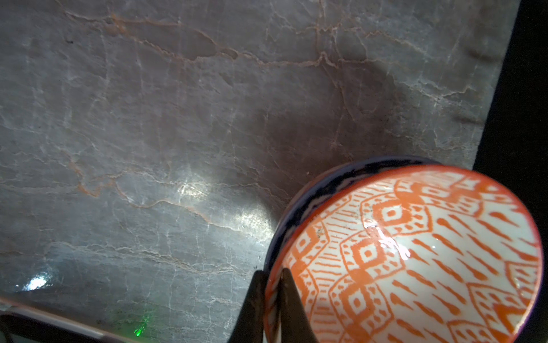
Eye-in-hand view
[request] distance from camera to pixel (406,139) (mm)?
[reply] 140 millimetres
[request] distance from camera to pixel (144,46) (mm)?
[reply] 116 millimetres
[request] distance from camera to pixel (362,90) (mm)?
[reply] 130 millimetres
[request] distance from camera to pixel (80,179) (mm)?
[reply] 131 millimetres
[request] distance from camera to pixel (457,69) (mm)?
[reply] 131 millimetres
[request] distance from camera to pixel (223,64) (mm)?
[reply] 121 millimetres
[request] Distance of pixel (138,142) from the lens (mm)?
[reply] 128 millimetres
